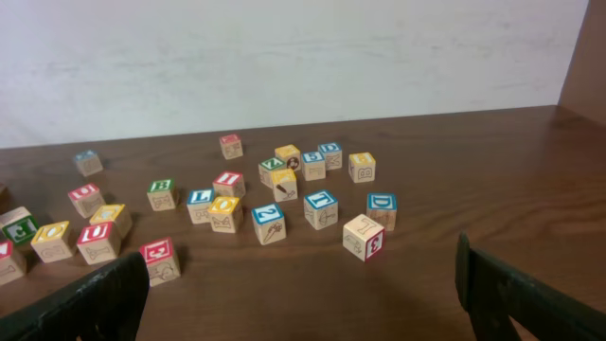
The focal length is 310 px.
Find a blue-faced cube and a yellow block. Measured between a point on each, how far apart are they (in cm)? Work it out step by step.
Blue-faced cube: at (320, 204), depth ≈ 34.6 cm
Yellow block: at (51, 232), depth ≈ 33.1 cm
Difference across the image ≈ 29.5 cm
Depth difference = 34.6 - 33.1 = 1.5 cm
Total distance = √(difference across the image² + depth difference²) = √(29.5² + 1.5²) = 29.5 cm
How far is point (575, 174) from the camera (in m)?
0.413
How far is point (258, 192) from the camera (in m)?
0.425
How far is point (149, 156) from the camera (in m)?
0.541
